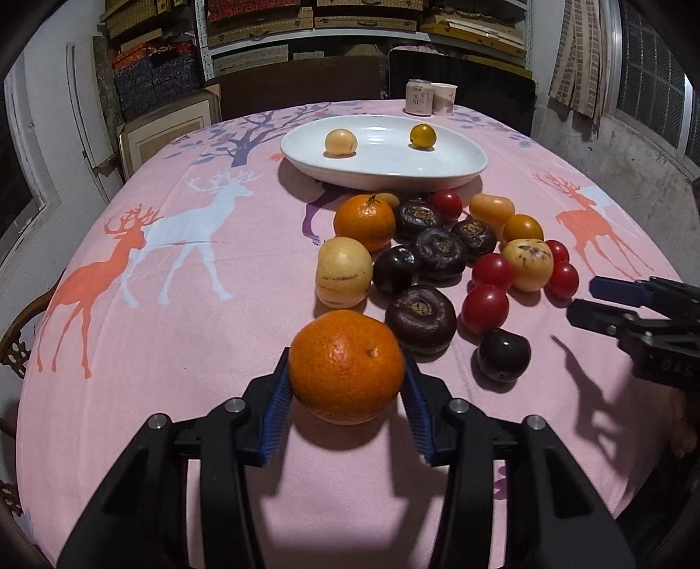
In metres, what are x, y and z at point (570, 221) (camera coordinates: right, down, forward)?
(0.281, -0.084, 0.241)

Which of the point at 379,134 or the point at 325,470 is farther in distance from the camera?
the point at 379,134

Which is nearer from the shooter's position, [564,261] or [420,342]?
[420,342]

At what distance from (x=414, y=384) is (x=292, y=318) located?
3.75 inches

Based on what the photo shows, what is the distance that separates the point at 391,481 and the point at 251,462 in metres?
0.072

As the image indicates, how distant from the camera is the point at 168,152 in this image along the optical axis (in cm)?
43.1

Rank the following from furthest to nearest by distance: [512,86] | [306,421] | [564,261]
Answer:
[512,86]
[564,261]
[306,421]

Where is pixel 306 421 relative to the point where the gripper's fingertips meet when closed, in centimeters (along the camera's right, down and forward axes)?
(-1.9, 3.1, -1.0)

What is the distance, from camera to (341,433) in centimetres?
11.7

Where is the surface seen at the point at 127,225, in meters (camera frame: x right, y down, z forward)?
(-0.263, -0.076, 0.239)

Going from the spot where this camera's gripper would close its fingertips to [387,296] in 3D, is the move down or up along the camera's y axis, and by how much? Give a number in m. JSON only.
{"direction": "up", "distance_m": 0.029}

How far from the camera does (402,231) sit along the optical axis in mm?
206

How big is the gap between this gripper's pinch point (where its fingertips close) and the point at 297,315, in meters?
0.051

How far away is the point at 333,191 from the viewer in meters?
0.268

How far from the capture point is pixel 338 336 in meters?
0.095

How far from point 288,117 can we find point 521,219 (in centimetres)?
54.9

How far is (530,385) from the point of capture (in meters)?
0.126

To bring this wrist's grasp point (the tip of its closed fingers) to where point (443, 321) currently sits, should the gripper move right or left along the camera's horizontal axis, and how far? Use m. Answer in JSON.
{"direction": "right", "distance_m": 0.054}

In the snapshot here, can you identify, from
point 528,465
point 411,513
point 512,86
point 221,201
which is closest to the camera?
point 528,465

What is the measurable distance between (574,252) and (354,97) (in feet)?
4.453

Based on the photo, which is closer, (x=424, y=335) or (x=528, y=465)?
(x=528, y=465)

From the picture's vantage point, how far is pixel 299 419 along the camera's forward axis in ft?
0.398

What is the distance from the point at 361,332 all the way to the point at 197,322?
0.401ft

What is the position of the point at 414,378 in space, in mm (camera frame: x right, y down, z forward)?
(26, 33, 94)

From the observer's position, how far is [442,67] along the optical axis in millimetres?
1917

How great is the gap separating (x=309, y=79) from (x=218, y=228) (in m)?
1.288

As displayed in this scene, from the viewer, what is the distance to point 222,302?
17.2 centimetres
